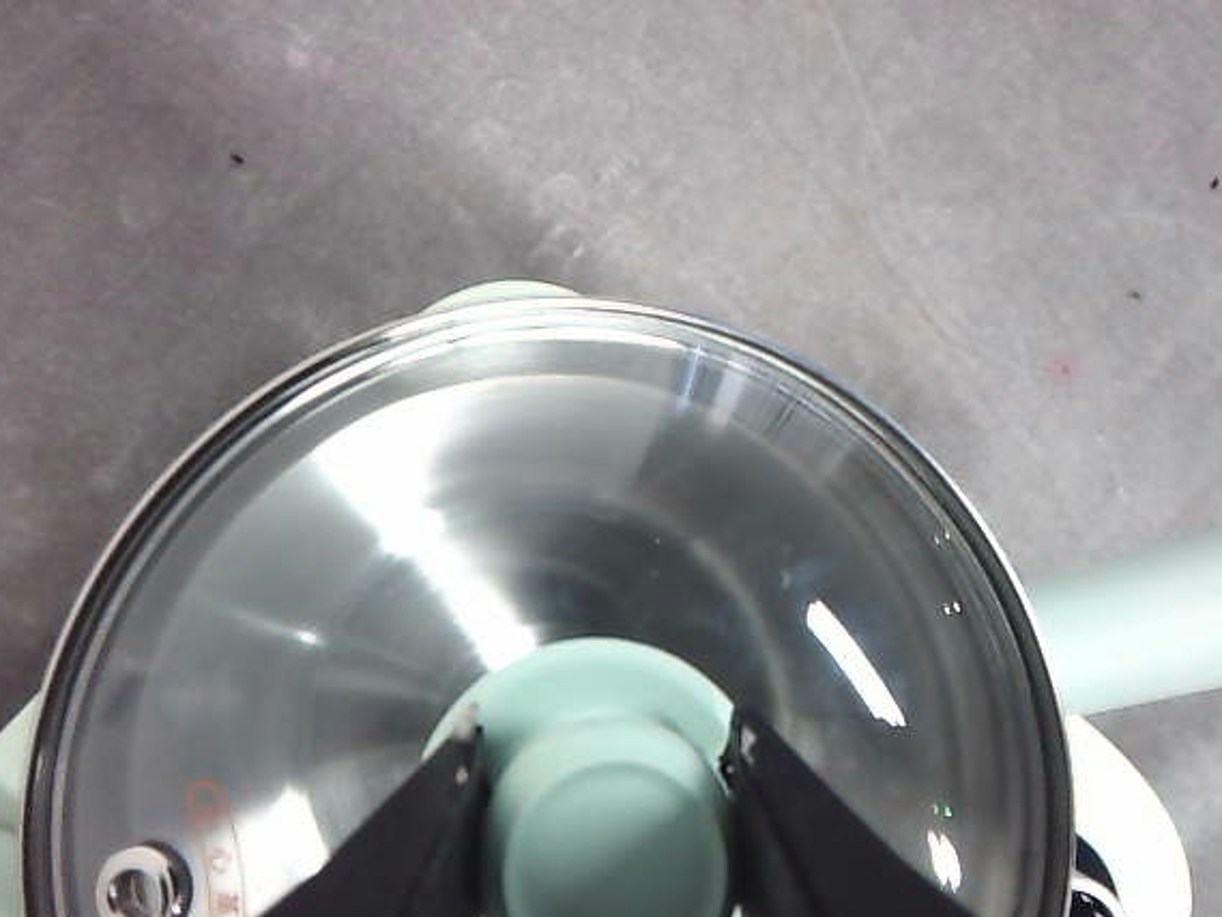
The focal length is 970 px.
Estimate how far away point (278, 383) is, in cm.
15.1
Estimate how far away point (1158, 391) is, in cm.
32.7
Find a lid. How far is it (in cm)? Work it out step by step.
Position in the image: (488, 484)
Endpoints: (51, 674), (1024, 618)
Size in the image = sqrt((1024 - 51)^2 + (674 - 618)^2) = 975 px
True size ≈ 15.1 cm
Depth = focal length * true size / size in the image = 970 * 15.1 / 975 = 15.0 cm
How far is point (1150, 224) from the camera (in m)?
0.333
